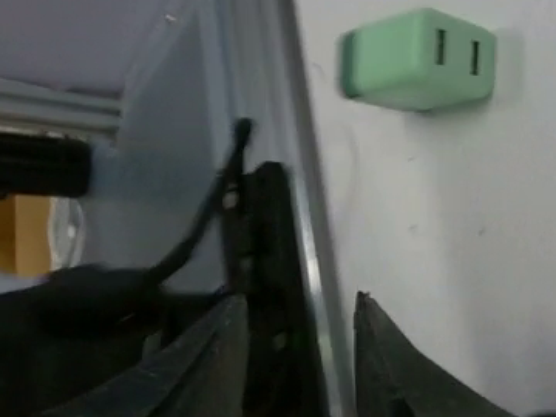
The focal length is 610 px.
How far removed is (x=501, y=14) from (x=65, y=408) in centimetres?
20.2

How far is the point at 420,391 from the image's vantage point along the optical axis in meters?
0.084

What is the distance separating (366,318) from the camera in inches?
4.83

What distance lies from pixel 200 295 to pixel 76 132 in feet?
1.146

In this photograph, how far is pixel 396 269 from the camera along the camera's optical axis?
261 mm

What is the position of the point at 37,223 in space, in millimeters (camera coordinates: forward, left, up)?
(860, 331, -21)

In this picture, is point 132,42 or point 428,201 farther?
point 132,42

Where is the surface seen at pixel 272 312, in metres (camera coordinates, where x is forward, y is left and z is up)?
(0.311, 0.003, -0.054)

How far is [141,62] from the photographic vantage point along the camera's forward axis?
0.550 m

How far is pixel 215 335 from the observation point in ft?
0.368

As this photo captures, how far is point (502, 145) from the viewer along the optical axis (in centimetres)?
21.6

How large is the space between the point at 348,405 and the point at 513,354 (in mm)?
102

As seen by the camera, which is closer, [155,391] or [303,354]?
[155,391]

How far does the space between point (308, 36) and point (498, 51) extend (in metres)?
0.136

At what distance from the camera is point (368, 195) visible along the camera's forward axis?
282mm

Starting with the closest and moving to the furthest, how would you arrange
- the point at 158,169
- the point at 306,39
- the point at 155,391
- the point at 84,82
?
the point at 155,391, the point at 306,39, the point at 158,169, the point at 84,82

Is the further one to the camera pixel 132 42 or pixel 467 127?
pixel 132 42

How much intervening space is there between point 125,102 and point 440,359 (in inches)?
17.34

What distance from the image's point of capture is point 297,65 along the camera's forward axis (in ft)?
1.135

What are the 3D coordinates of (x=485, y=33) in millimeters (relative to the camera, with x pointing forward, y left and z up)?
(217, -75, 64)

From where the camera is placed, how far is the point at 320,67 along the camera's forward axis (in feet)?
1.057

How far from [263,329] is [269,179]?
81mm

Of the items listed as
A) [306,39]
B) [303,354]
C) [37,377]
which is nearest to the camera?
[37,377]
